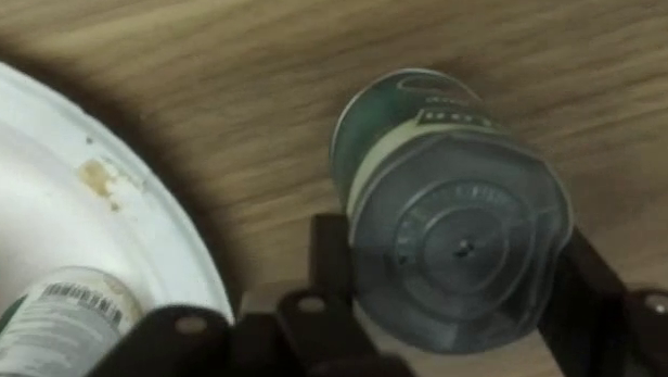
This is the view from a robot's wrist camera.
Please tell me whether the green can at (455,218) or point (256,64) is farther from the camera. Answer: point (256,64)
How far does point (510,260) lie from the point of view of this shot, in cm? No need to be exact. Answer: 15
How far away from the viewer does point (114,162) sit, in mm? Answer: 211
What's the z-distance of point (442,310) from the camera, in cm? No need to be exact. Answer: 16
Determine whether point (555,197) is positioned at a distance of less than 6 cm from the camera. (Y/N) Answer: N
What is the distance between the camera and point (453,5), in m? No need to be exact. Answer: 0.22
